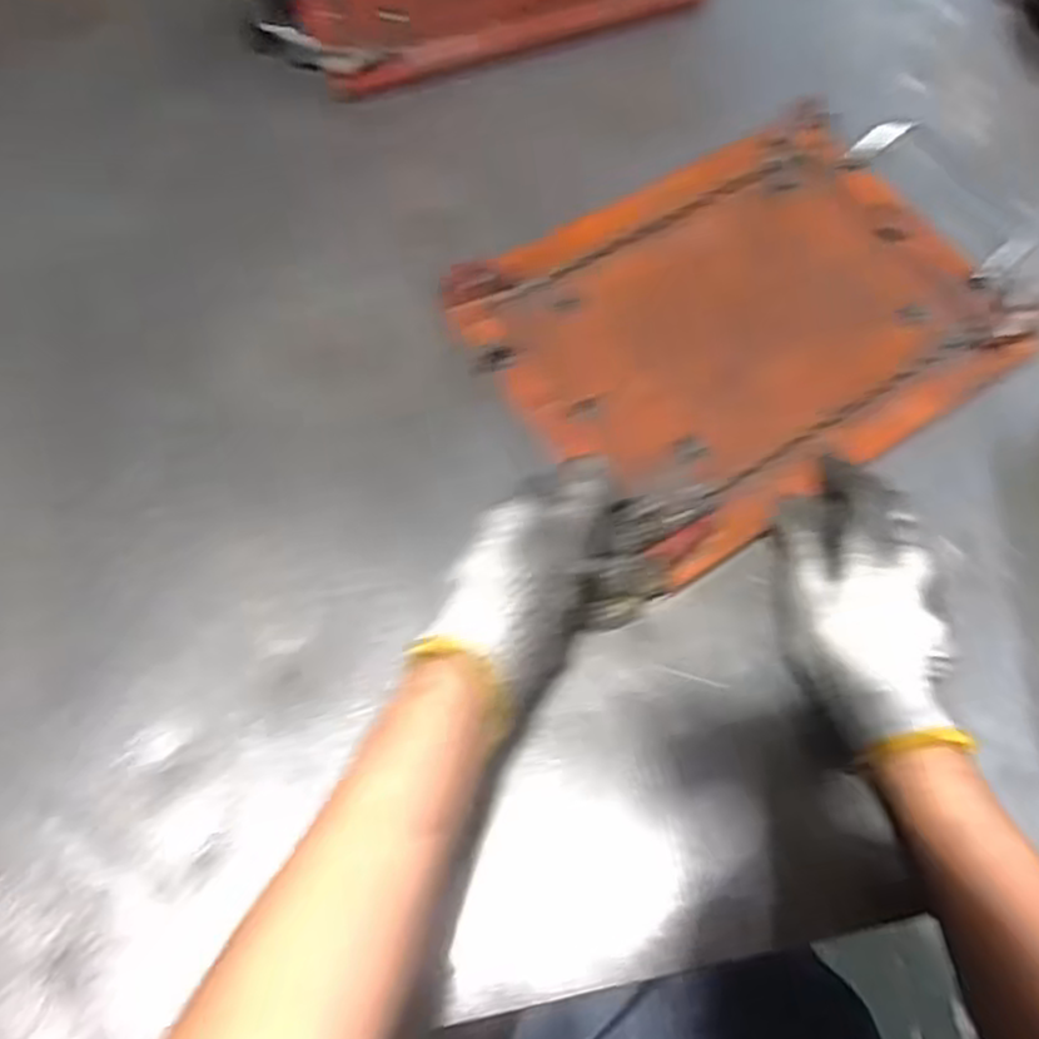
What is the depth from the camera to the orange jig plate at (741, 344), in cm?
58.0
